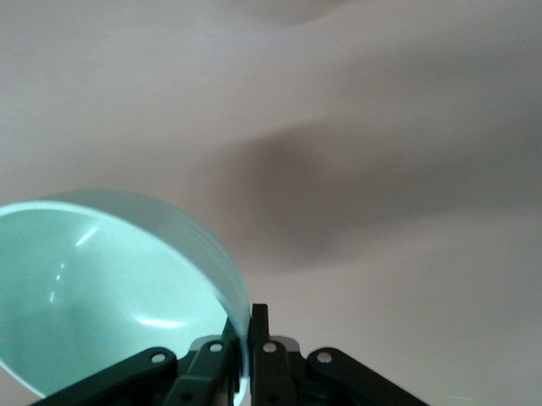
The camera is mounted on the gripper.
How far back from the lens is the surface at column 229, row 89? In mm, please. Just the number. 262
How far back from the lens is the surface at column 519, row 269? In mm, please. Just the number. 298
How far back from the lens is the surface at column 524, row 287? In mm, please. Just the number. 306
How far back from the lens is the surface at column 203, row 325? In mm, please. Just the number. 190
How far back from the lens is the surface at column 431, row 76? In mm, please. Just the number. 238
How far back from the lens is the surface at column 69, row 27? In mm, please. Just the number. 258
